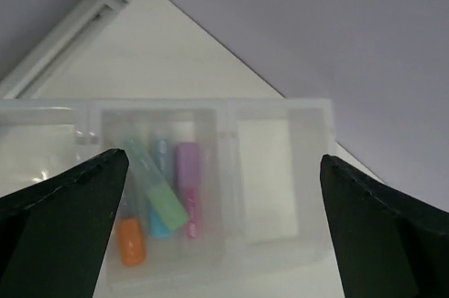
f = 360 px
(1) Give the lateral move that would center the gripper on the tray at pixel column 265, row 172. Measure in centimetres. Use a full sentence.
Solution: The side-to-side move that centers the gripper on the tray at pixel column 265, row 172 is 4.0 cm right.
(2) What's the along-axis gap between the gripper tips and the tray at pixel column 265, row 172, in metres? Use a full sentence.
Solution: For the fingertips to be even with the tray at pixel column 265, row 172, the arm must advance 0.140 m.
